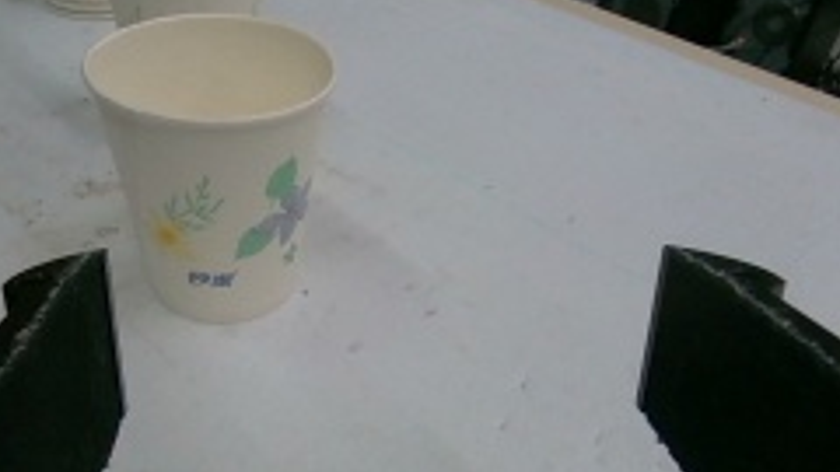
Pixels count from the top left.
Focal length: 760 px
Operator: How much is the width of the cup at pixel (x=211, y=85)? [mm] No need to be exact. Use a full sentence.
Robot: For the cup at pixel (x=211, y=85), the width is 58 mm.
